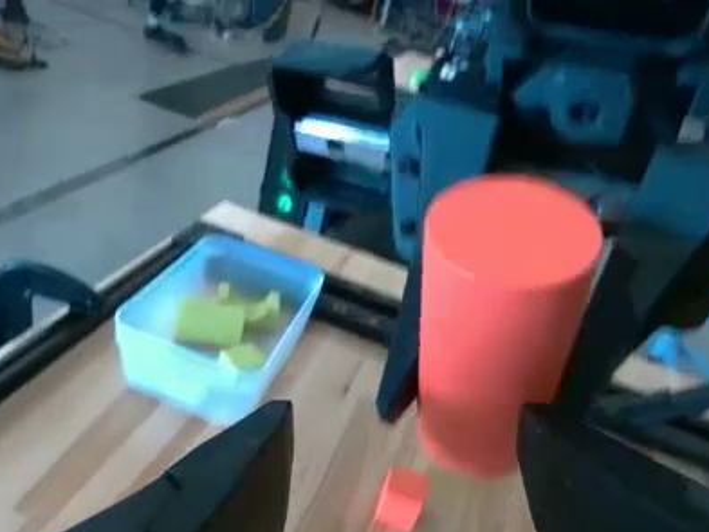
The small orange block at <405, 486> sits 34.3 cm from the gripper's fingertips.
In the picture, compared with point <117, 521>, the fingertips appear higher.
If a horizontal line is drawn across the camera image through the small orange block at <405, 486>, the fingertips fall above it.
